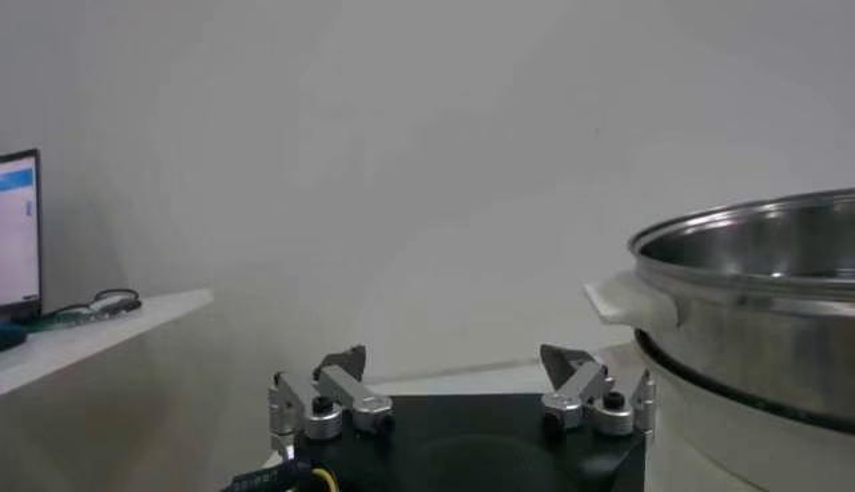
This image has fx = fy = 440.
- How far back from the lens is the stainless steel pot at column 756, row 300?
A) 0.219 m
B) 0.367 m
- A
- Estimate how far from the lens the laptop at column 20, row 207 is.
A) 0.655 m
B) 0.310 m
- A
